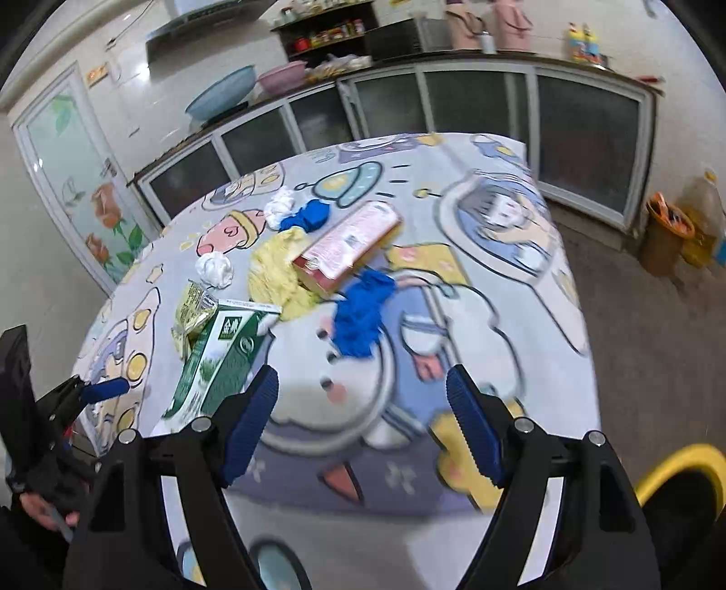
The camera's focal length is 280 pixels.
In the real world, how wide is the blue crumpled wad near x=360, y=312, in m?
About 0.042 m
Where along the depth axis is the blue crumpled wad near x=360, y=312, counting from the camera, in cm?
About 22.4 cm
